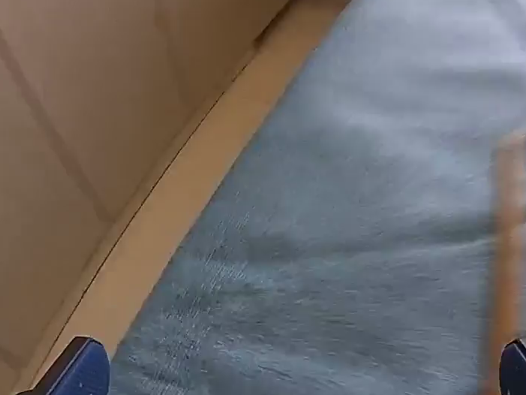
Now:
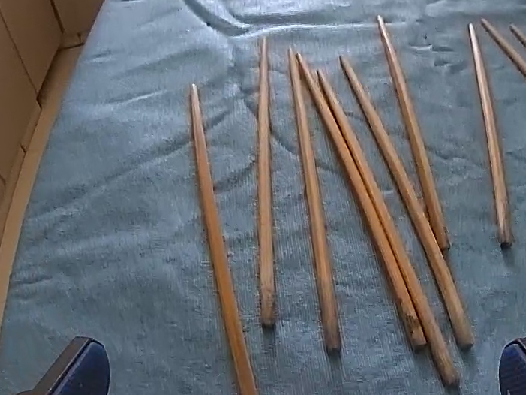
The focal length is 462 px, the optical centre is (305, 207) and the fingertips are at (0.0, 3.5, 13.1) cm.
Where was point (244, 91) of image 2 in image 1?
out of view
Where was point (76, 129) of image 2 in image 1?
[313, 132]
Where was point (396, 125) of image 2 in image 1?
out of view
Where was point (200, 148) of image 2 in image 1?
[506, 255]
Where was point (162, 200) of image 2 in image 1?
[424, 332]
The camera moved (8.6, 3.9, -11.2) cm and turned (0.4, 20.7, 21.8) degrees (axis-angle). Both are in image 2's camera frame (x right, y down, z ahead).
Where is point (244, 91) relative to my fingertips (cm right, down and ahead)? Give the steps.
Match in image 1: out of view, so can't triangulate
Estimated depth: about 32.8 cm
Right of the camera: about -4.5 cm
Down from the camera: about -8.5 cm
From the fingertips = (right, down, depth) - fingertips = (-4.5, -8.5, 32.8) - (0.0, 3.5, 13.1) = (-4.5, -12.0, 19.7) cm
Would the fingertips close on that exact spot? no
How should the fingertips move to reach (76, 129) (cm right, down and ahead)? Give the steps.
Match in image 1: (313, 132)
Lens distortion: too large to triangulate
Estimated depth: about 30.2 cm
Right of the camera: about -16.6 cm
Down from the camera: about -5.6 cm
From the fingertips = (right, down, depth) - fingertips = (-16.6, -5.6, 30.2) - (0.0, 3.5, 13.1) = (-16.6, -9.1, 17.1) cm
Would the fingertips close on that exact spot? no
